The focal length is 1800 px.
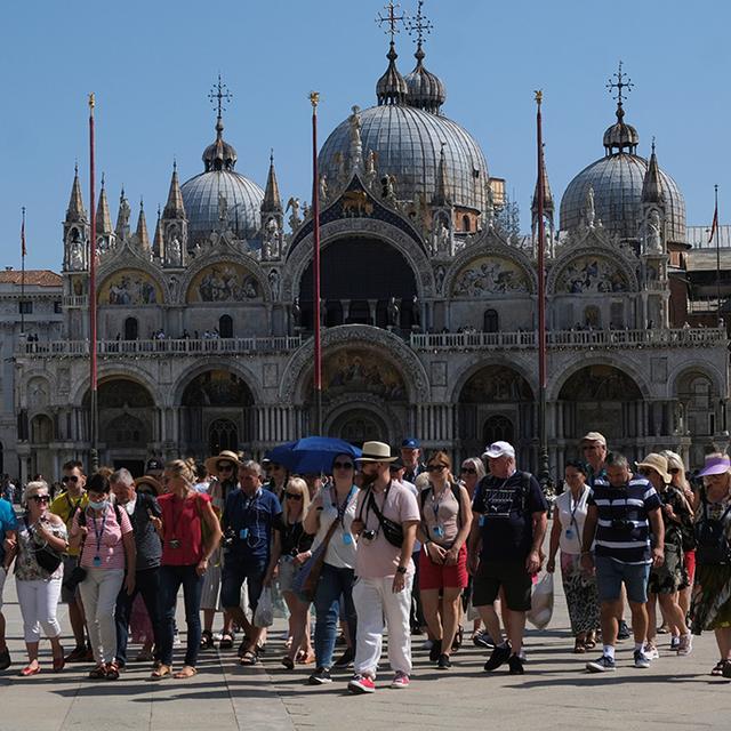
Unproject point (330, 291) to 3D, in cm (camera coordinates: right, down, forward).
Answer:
(-130, -274, 6706)

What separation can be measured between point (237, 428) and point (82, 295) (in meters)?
7.78

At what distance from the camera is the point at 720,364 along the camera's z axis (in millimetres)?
62500

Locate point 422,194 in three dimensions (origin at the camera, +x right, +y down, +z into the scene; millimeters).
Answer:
(2237, -6757, 71375)

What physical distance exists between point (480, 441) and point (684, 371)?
799 centimetres

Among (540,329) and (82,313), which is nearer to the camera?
(540,329)

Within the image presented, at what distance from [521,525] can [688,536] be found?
258 centimetres

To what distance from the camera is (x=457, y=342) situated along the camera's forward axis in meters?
64.6

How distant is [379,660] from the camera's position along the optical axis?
60.6 feet

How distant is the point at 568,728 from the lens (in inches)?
556

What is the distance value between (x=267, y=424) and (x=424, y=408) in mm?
5704

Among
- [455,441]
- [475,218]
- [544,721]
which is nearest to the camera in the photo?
[544,721]

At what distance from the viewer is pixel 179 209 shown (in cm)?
7050

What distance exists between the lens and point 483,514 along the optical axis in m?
17.7

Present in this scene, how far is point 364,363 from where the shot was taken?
6562cm

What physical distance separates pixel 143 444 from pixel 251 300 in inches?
266

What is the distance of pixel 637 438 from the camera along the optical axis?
63031 millimetres

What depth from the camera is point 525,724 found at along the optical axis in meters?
14.4

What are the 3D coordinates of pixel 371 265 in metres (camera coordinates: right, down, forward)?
(0.23, -3.69, 66.69)

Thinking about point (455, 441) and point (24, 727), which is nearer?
point (24, 727)

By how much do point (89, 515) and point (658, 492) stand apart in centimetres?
606

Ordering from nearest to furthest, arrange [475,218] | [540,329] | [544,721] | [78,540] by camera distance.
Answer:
[544,721]
[78,540]
[540,329]
[475,218]

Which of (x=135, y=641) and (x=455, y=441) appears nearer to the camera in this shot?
(x=135, y=641)
